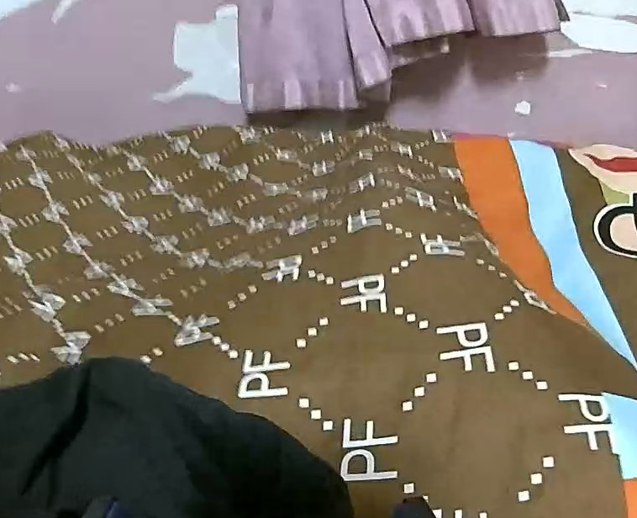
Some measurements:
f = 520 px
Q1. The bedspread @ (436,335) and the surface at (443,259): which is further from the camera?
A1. The surface at (443,259)

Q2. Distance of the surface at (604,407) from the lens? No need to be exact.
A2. 208 mm

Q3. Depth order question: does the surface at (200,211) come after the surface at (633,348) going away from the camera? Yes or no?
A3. Yes

